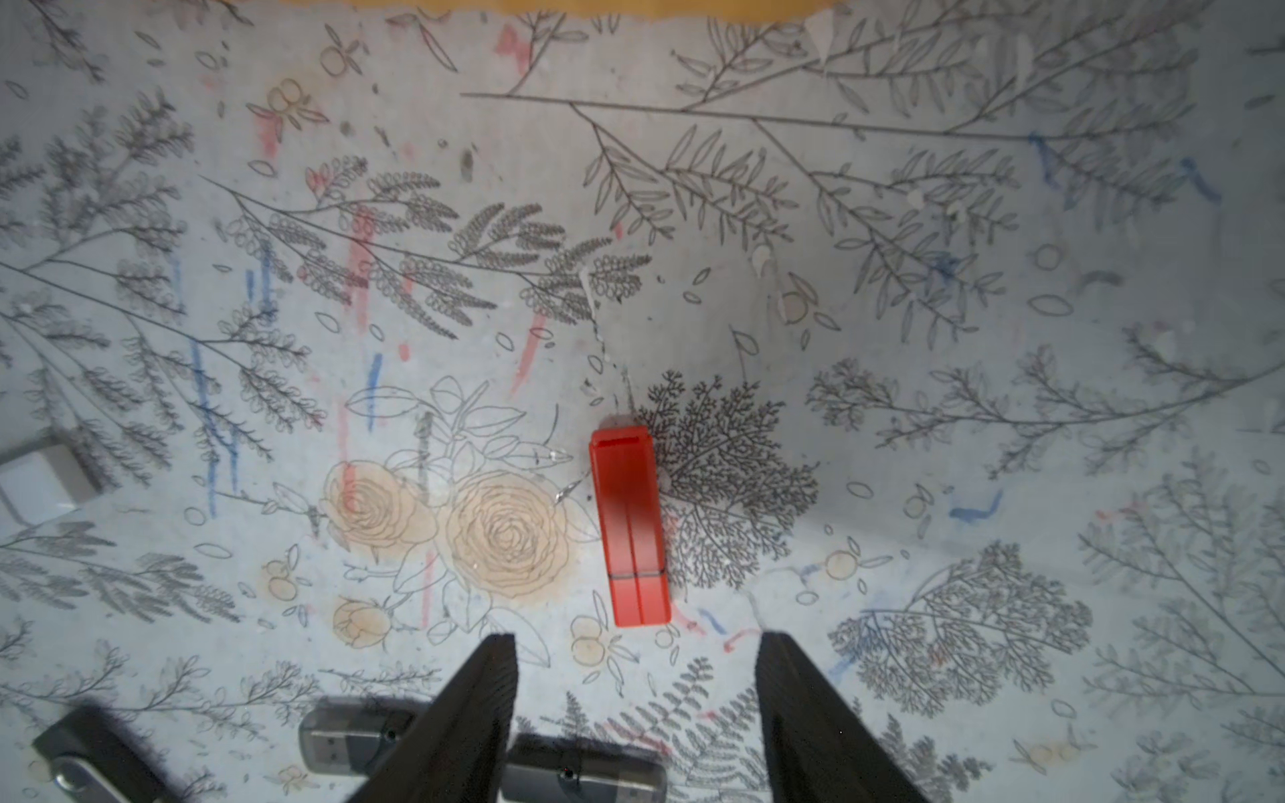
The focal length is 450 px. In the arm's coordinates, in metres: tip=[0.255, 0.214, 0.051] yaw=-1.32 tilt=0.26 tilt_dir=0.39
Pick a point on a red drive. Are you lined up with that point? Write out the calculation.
Red drive: at (622, 456)
Spot straight below the gripper: (643, 568)
Gap right in the picture: about -0.006 m
Gap up in the picture: about 0.032 m
Picture right, in the arm's axes = (cos(yaw), sin(yaw)) = (cos(-1.32), sin(-1.32)) = (0.248, -0.969)
Picture up, in the arm's axes = (-sin(yaw), cos(yaw)) = (0.969, 0.248)
Move = gap right * picture right + gap up * picture up = -0.006 * (0.248, -0.969) + 0.032 * (0.969, 0.248) = (0.030, 0.014) m
Goal = tip + move = (0.255, 0.214) + (0.030, 0.014) = (0.285, 0.228) m
Distance to move = sqrt(0.030^2 + 0.014^2) = 0.033 m
Lined up (within 0.02 m)? 0.033 >= 0.02, so no
